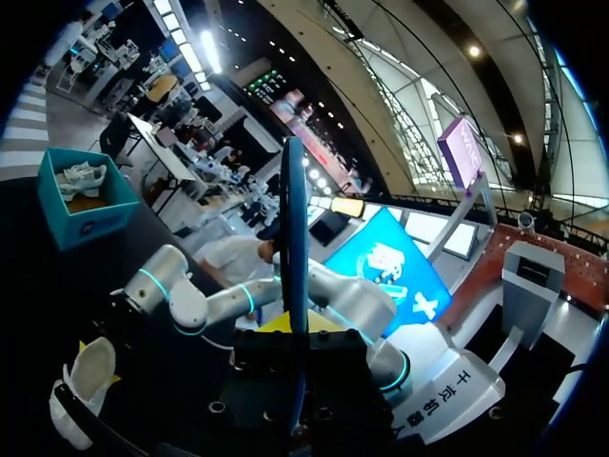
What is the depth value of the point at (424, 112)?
4174 millimetres
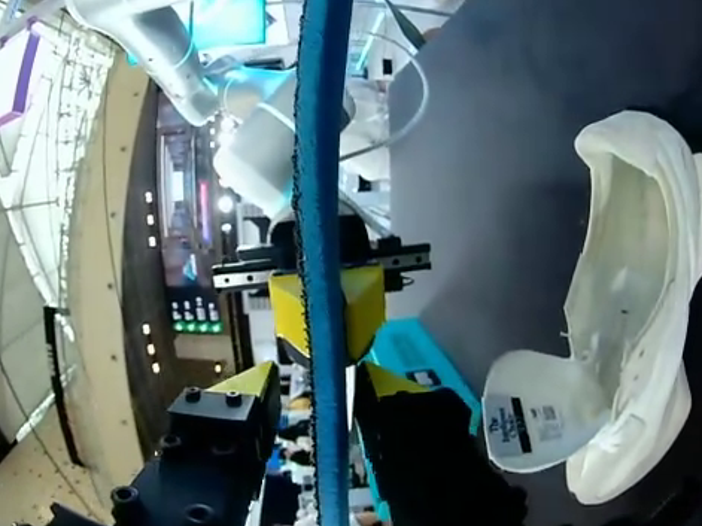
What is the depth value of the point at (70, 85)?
3028 millimetres
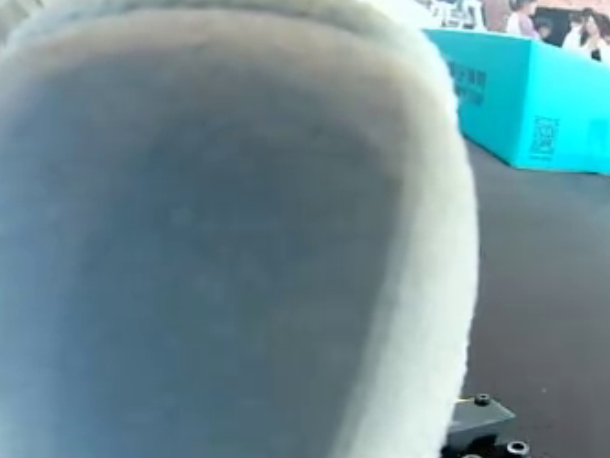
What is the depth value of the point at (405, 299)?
42 millimetres
